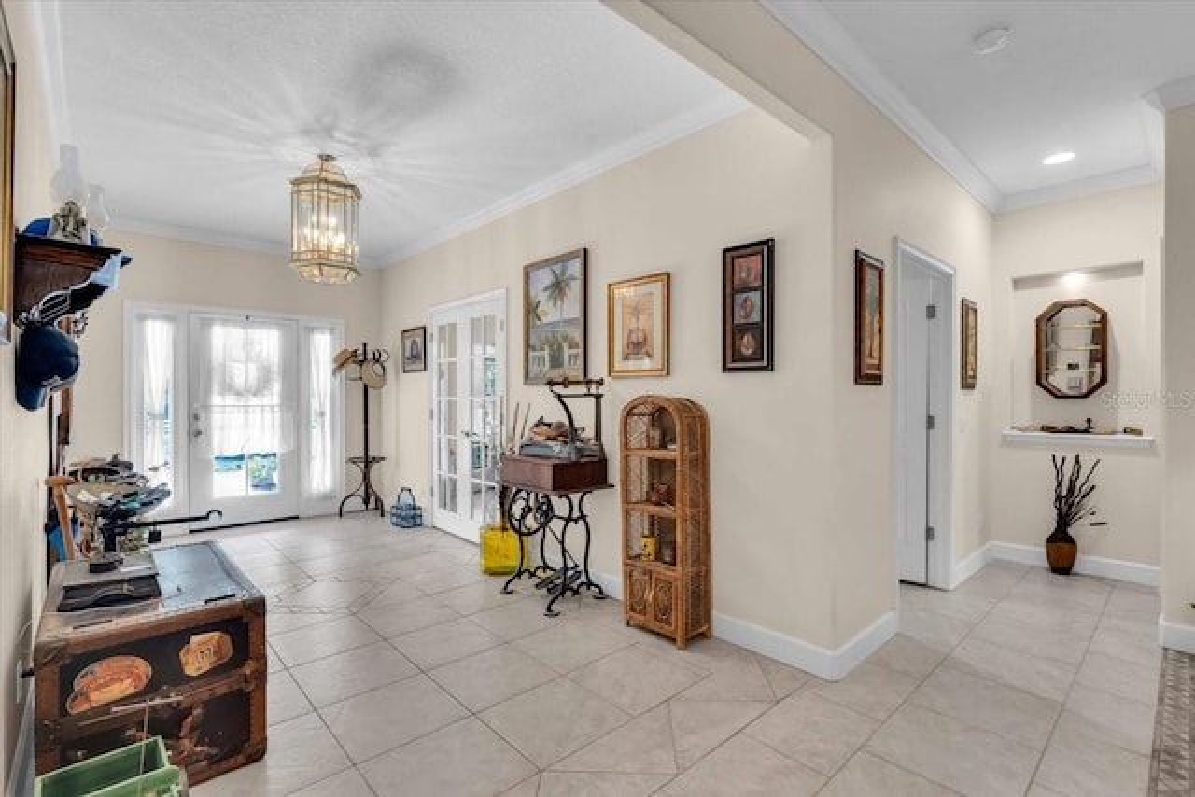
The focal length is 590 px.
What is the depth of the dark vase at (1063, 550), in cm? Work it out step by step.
Opposite edges: (1061, 525), (1061, 575)
Actual size ≈ 34.8 cm
Size in pixels = 575 − 525 = 50 px
Depth = focal length × actual size ÷ size in pixels = 590 × 34.8 ÷ 50 = 410.6 cm
